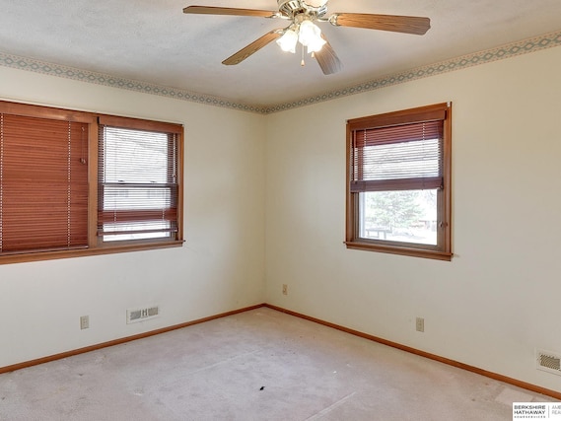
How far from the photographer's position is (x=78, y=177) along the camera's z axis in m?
3.33

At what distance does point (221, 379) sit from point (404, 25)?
264 cm

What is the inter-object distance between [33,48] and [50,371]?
2492 millimetres

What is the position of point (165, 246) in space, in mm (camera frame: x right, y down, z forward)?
(-1199, 379, 3922)

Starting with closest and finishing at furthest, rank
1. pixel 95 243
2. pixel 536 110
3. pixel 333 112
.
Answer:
pixel 536 110 → pixel 95 243 → pixel 333 112

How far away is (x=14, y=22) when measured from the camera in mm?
2371

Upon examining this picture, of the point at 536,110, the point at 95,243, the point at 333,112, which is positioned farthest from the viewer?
the point at 333,112

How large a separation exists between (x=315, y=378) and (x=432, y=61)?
271cm

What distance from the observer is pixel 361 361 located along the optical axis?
3247 millimetres

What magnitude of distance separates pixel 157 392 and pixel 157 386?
0.09 m

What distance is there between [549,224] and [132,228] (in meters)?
3.48

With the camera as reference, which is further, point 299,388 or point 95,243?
point 95,243

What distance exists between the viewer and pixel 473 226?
3078 millimetres

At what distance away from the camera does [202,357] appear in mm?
3288

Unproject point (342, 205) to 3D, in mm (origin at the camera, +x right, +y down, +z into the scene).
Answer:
(642, -51, 3992)

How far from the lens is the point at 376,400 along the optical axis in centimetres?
262

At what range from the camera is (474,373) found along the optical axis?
3.04m

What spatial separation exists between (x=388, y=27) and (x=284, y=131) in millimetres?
2716

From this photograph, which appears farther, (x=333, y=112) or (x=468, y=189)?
(x=333, y=112)

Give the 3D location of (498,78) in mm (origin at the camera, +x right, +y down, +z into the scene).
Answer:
(1637, -994, 2929)

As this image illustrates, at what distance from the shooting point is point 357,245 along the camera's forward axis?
3840 mm

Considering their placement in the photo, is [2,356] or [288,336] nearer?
[2,356]

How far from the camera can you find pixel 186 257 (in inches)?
161
